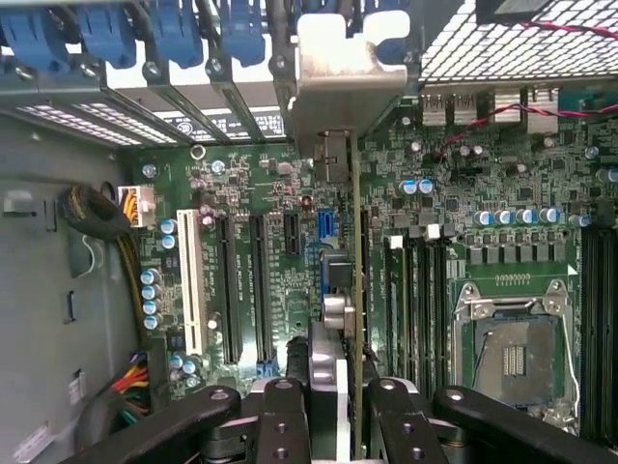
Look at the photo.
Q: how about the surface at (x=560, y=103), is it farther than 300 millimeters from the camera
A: nope
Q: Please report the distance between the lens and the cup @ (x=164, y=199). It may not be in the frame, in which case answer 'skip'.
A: skip
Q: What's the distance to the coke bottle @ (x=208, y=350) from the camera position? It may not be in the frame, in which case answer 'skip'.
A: skip
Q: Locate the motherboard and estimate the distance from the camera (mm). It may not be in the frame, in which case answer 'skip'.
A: (x=280, y=184), 230 millimeters
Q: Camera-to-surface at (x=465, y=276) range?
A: roughly 235 millimeters
